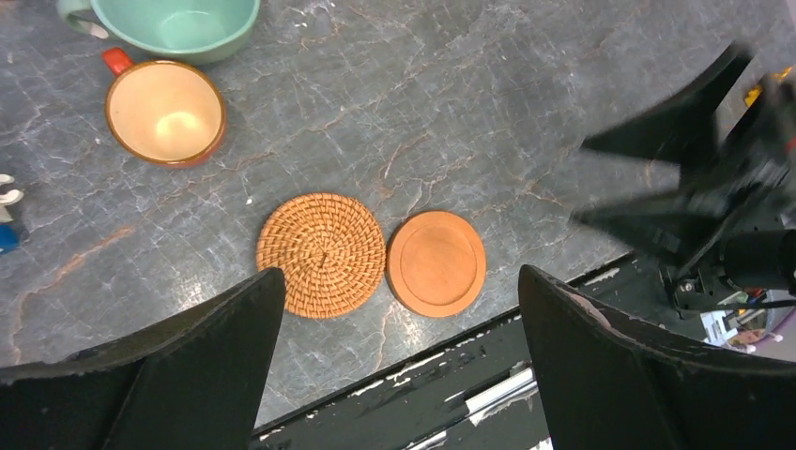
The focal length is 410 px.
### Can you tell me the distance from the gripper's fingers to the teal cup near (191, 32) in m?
My estimate: 0.267 m.

